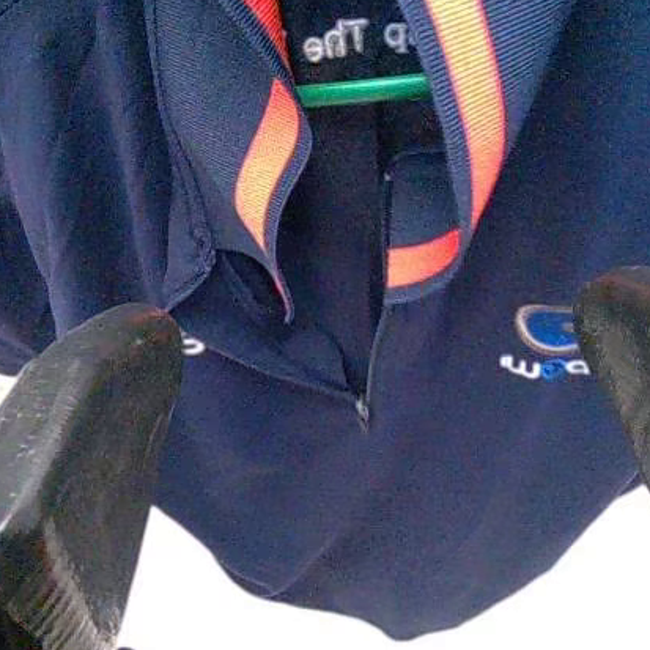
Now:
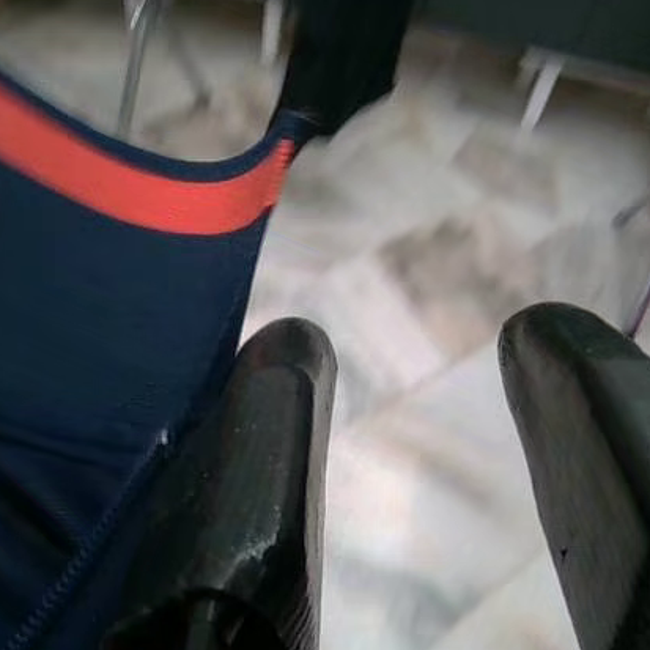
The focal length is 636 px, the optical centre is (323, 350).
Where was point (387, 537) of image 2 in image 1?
[620, 596]
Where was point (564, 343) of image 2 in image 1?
on the gripper
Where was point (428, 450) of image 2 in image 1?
out of view
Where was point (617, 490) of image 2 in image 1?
on the gripper
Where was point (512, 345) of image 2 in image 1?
on the gripper
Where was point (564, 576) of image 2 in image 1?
on the gripper
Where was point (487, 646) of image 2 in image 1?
out of view
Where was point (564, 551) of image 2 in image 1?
on the gripper
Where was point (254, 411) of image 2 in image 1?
on the gripper
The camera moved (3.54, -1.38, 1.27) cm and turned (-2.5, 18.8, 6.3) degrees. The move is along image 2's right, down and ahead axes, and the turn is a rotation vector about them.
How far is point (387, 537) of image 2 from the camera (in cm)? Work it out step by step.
In image 1: (620, 596)
Lens distortion: small
Corrected for the turn = (620, 596) rotated by (2.5, -18.8, -6.3) degrees = (411, 524)
Shift in x = 411 − 387 = 24 px
Pixels from centre = 411 − 323 = 88 px
Depth = (focal length × move right − pixels from centre × move ahead) / shift = (636 × 3.54 − 88 × 1.27) / 24 = (2251.44 − 111.76) / 24 = 2139.68 / 24 = 89.2 cm
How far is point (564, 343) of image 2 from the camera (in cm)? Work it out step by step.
In image 1: it moves with the camera, so can't triangulate
Depth ≈ 8.1 cm
